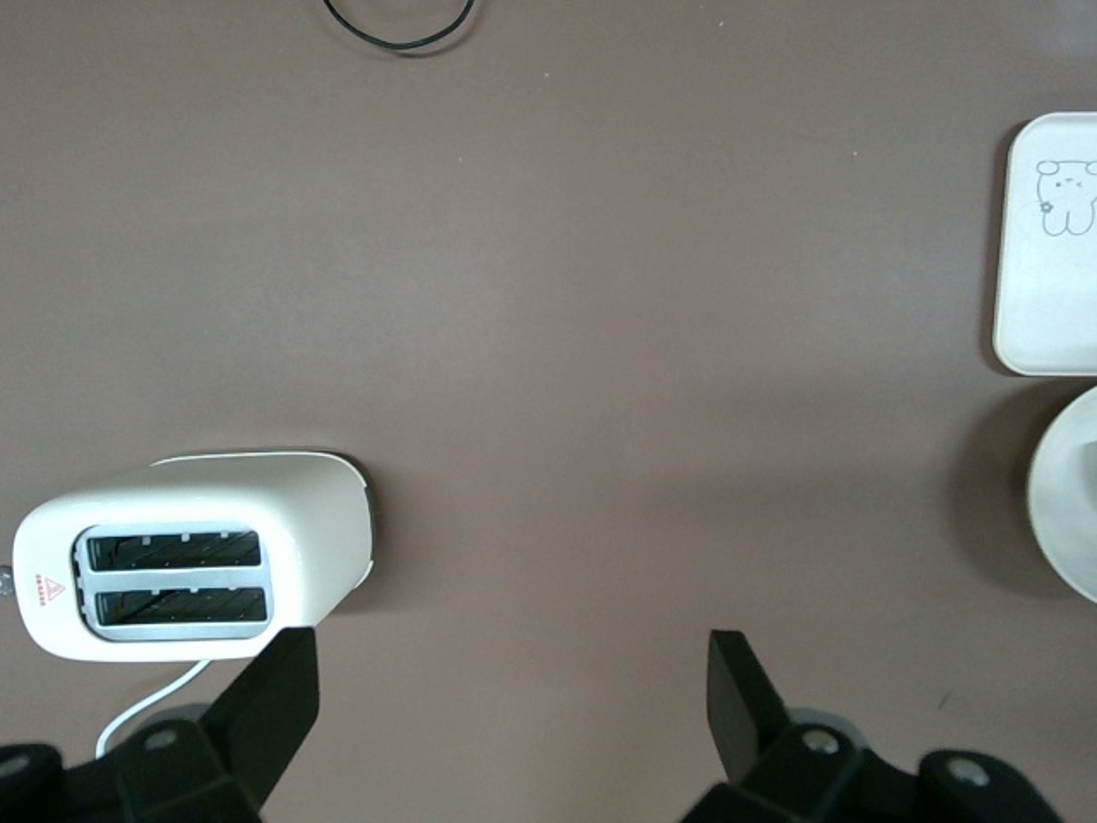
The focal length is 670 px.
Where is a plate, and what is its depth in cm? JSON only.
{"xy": [1046, 318], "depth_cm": 58.6}
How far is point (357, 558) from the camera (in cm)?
58.8
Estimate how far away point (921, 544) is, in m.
0.62
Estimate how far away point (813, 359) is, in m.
0.60
